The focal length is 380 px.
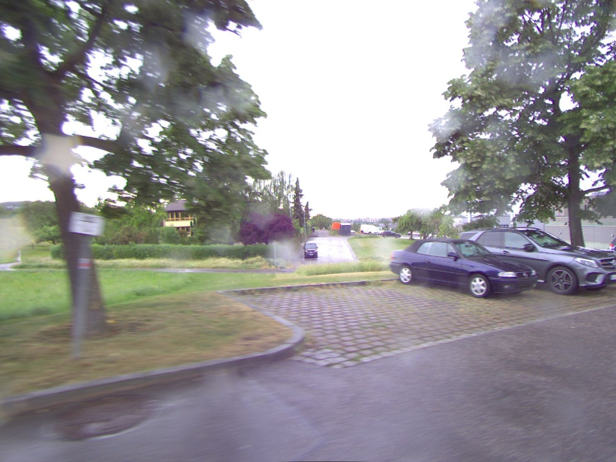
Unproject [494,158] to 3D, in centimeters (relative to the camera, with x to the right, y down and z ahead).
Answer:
(548, -203, 1089)

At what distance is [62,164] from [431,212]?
67.4 meters

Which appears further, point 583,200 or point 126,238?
point 126,238

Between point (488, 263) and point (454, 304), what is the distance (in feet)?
5.67

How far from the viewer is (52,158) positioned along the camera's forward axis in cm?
512

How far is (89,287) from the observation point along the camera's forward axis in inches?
218

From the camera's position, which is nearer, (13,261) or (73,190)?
(73,190)

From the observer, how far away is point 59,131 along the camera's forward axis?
5.16 meters

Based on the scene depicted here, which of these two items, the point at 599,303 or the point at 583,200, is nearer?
the point at 599,303

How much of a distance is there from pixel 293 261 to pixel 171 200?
39.7 metres

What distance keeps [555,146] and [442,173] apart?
388 centimetres

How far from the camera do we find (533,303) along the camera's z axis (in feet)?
26.9

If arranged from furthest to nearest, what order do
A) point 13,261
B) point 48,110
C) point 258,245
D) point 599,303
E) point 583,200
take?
1. point 13,261
2. point 258,245
3. point 583,200
4. point 599,303
5. point 48,110

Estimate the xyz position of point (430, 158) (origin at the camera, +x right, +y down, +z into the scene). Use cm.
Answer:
(435, -248, 1327)

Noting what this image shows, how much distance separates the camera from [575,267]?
931 centimetres

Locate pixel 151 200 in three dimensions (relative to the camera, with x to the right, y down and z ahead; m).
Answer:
(-2.09, -0.39, 5.18)

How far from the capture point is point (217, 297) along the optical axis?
7894 millimetres

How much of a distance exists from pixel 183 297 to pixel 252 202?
4668 cm

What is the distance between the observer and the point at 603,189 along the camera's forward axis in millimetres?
11856

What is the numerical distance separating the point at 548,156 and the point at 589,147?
4.43 ft

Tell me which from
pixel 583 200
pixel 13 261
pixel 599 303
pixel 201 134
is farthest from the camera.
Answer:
pixel 13 261

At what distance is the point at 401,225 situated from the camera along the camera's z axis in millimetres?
66321

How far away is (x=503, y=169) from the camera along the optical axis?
10890 millimetres
